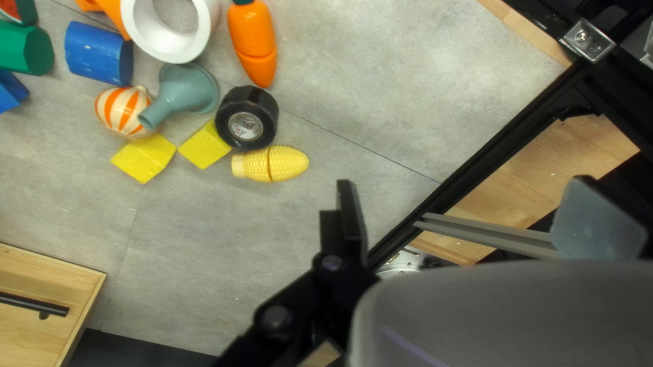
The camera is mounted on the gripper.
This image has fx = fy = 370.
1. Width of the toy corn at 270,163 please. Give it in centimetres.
around 3.6 centimetres
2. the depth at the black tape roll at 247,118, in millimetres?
around 328 millimetres
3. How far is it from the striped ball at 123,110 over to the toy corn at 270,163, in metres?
around 0.134 metres
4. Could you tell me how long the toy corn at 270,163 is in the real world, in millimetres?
around 79 millimetres
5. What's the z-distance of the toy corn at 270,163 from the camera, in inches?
around 14.3 inches
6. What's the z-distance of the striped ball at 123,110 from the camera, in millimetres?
around 309 millimetres
